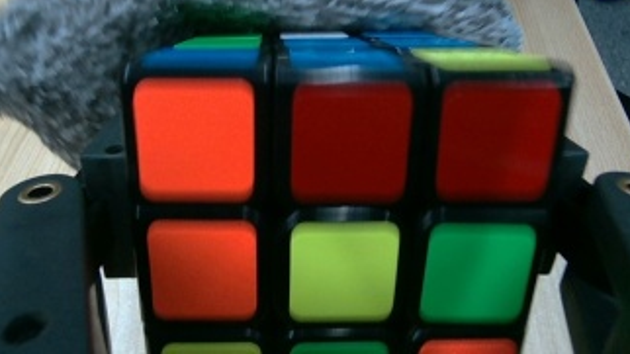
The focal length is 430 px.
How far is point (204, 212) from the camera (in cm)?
6.5
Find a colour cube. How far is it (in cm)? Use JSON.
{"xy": [345, 155], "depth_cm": 6.2}
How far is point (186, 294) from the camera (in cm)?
6.9
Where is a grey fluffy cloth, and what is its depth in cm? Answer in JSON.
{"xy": [45, 57], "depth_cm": 9.9}
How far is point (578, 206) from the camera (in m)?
0.08
